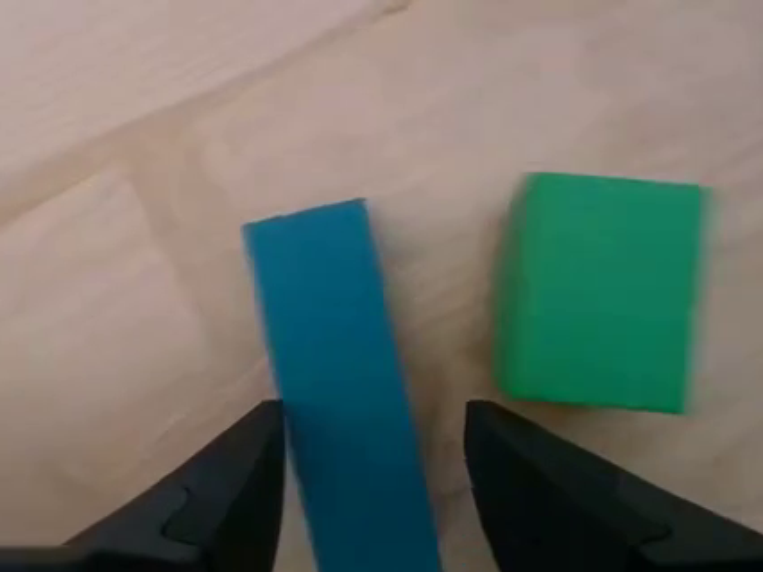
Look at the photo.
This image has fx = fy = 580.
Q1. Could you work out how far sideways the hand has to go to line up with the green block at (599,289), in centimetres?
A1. 3.7 centimetres right

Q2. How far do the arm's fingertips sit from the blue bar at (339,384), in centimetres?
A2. About 1.1 centimetres

